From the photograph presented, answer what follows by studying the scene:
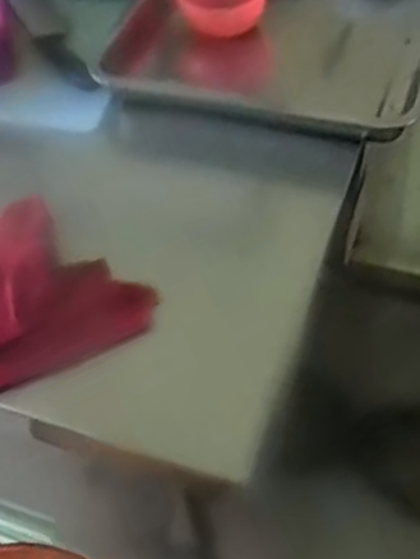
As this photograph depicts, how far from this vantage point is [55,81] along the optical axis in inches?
31.72

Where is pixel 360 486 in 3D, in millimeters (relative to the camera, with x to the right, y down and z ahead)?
(233, 321, 1219)

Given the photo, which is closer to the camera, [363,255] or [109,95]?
[109,95]

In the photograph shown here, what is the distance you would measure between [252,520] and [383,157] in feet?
2.083

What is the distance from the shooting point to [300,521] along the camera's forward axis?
4.095ft

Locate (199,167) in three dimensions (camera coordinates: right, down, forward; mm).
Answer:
(-11, -115, 801)

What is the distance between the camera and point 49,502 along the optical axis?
1.290m

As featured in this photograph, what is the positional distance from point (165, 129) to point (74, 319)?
26.2 centimetres

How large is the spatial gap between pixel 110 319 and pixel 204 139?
24.7 cm

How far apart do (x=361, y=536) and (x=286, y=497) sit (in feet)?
0.423

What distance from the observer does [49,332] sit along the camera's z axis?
0.608 meters

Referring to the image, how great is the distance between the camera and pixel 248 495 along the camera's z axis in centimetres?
127.0

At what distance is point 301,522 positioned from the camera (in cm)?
125.0

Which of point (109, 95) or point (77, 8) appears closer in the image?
point (109, 95)

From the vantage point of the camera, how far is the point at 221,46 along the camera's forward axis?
0.859 metres

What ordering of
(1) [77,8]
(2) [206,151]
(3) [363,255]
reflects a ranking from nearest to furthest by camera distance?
1. (2) [206,151]
2. (1) [77,8]
3. (3) [363,255]

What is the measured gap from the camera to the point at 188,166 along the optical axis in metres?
0.805

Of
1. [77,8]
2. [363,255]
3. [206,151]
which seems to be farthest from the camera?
[363,255]

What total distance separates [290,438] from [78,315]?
27.87 inches

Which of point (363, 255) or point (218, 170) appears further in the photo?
point (363, 255)

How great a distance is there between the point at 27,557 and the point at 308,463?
614 millimetres

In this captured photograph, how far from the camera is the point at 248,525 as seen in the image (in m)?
1.271

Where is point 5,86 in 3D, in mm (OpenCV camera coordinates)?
(-216, -205, 821)
